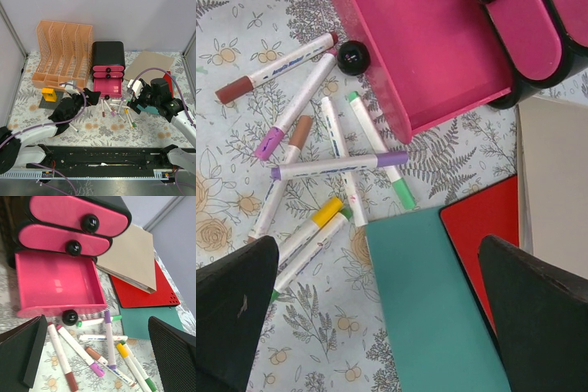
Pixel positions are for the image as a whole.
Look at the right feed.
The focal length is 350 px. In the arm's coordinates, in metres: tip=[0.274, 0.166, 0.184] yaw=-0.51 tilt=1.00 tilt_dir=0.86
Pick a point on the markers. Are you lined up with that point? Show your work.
Markers: pixel (317, 168)
Where the gripper would land, going straight down: (324, 238)
Error right in the picture ≈ -0.009 m
Error up in the picture ≈ 0.060 m
Picture right, in the arm's axes = (cos(yaw), sin(yaw)) = (cos(-0.51), sin(-0.51)) = (0.873, -0.488)
Picture up, in the arm's axes = (-sin(yaw), cos(yaw)) = (0.488, 0.873)
Move = error right × picture right + error up × picture up = -0.009 × (0.873, -0.488) + 0.060 × (0.488, 0.873) = (0.021, 0.057) m
Target = tip + move = (0.274, 0.166) + (0.021, 0.057) = (0.295, 0.223) m
Length of the move = √(0.021² + 0.057²) = 0.061 m
Lined up (within 0.02 m)? 0.061 ≥ 0.02, so no
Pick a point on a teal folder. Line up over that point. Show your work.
Teal folder: pixel (430, 310)
Where the gripper would land, going straight down: (324, 238)
Error right in the picture ≈ 0.104 m
Error up in the picture ≈ -0.070 m
Picture right, in the arm's axes = (cos(yaw), sin(yaw)) = (cos(-0.51), sin(-0.51)) = (0.873, -0.488)
Picture up, in the arm's axes = (-sin(yaw), cos(yaw)) = (0.488, 0.873)
Move = error right × picture right + error up × picture up = 0.104 × (0.873, -0.488) + (-0.070) × (0.488, 0.873) = (0.057, -0.112) m
Target = tip + move = (0.274, 0.166) + (0.057, -0.112) = (0.331, 0.054) m
Length of the move = √(0.057² + (-0.112)²) = 0.126 m
Lined up already (within 0.02 m)? 0.126 ≥ 0.02, so no
